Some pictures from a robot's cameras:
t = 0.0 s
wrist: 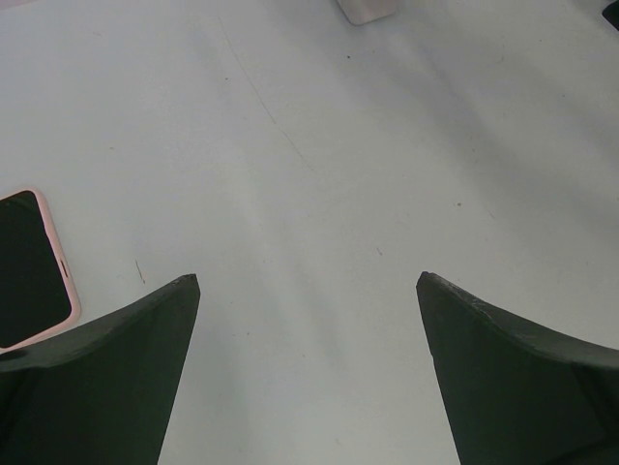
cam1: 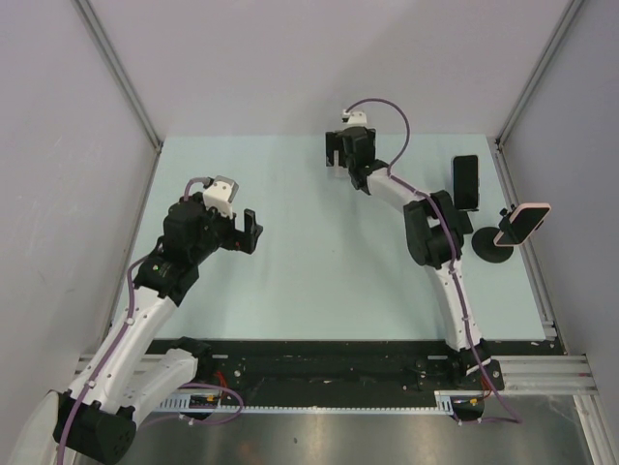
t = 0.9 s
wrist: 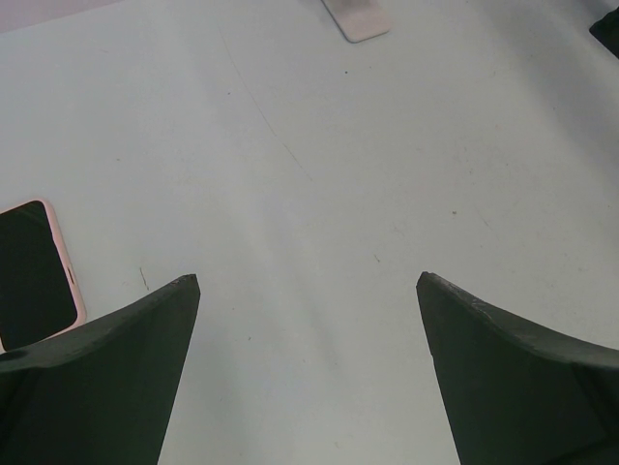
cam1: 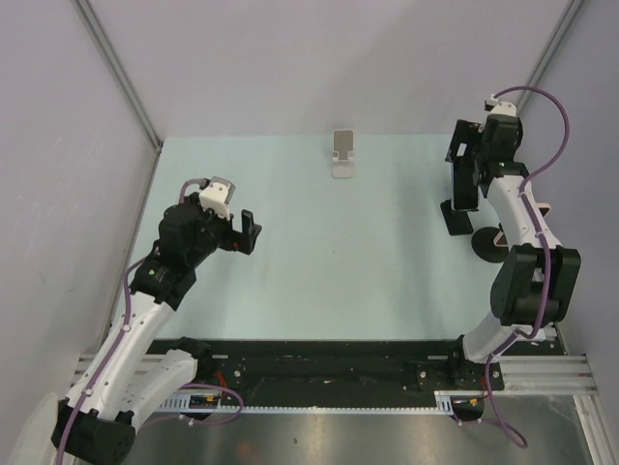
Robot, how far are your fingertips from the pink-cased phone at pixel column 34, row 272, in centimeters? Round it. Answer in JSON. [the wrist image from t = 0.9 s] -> {"value_cm": 35}
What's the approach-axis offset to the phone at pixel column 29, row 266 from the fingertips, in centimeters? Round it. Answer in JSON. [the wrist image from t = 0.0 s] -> {"value_cm": 13}
